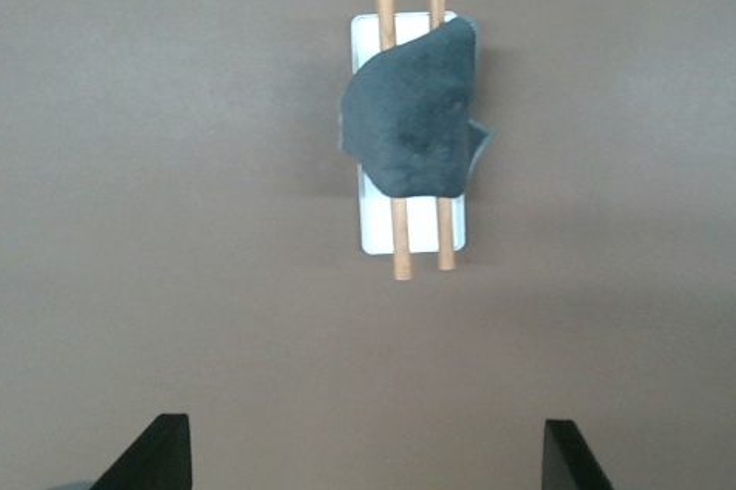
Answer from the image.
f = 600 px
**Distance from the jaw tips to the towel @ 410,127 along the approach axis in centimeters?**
33.2

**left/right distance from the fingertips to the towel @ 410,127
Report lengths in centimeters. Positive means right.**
1.3

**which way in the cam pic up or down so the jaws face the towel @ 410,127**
up

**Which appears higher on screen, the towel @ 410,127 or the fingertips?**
the towel @ 410,127

